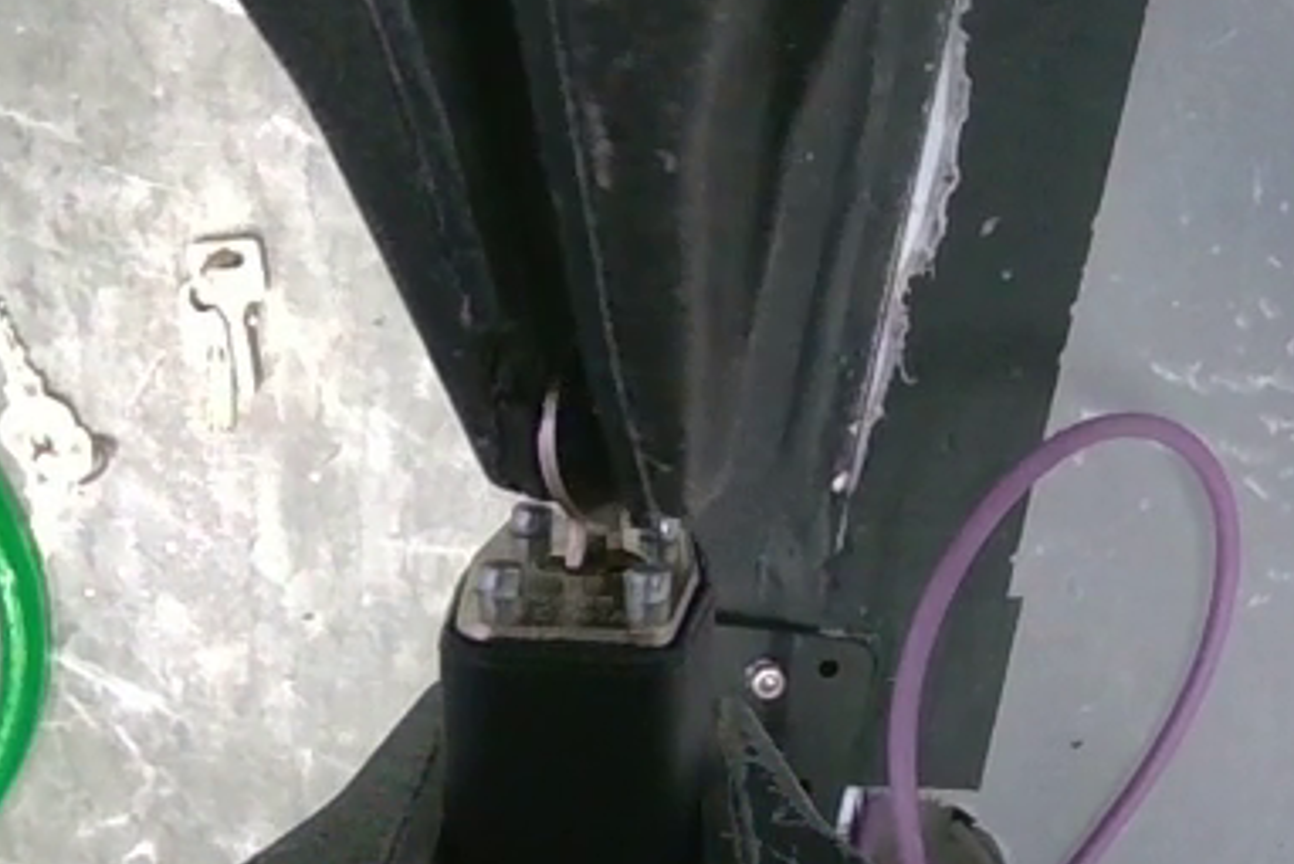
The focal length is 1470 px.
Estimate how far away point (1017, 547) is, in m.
0.45
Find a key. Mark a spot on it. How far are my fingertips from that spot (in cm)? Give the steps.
Where the fingertips would meet: pixel (603, 723), depth ≈ 14.9 cm
Key: pixel (232, 262), depth ≈ 38.7 cm
Ahead = object depth - fingertip depth = 38.7 - 14.9 = 23.8 cm
Right of the fingertips ≈ -10.8 cm
Down from the fingertips ≈ -9.4 cm
Distance = √(ahead² + right² + down²) = √(23.8² + (-10.8)² + (-9.4)²) = 27.8 cm
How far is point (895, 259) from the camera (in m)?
0.42
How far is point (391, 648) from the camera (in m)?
0.43
